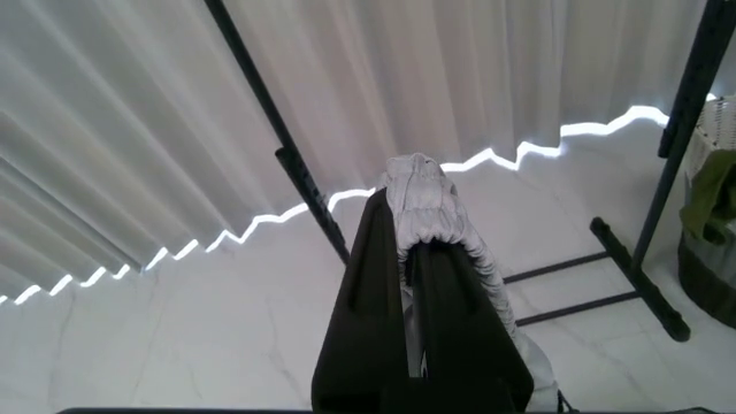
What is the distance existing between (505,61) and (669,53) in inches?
23.38

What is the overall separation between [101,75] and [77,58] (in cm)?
6.9

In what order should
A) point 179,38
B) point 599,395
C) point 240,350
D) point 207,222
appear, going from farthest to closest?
point 207,222, point 240,350, point 179,38, point 599,395

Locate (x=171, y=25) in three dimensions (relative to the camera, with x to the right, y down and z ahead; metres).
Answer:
(-0.558, -0.531, 1.065)

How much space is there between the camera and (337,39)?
1146 millimetres

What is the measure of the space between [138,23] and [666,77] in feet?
5.766

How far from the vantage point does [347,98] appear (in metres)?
1.282

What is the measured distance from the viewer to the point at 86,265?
1670 millimetres

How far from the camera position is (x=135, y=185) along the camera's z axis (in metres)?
1.428

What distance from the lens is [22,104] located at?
1.171m

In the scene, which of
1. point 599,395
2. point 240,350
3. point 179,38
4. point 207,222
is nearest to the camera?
point 599,395

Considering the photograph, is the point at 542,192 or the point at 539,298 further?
the point at 542,192

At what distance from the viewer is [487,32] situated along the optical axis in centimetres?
115.9

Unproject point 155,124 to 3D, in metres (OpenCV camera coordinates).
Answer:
(-0.724, -0.294, 1.280)

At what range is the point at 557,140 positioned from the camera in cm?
142.9

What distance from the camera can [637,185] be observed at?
1.267 m

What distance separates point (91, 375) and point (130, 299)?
1.020ft

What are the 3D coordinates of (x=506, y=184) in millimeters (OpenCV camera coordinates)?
(544, -97, 1431)

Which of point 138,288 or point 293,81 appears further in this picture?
point 138,288

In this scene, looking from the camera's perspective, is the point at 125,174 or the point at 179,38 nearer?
the point at 179,38

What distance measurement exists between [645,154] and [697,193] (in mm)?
749

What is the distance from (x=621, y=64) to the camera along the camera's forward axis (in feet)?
4.202

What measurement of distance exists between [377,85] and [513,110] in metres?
0.506
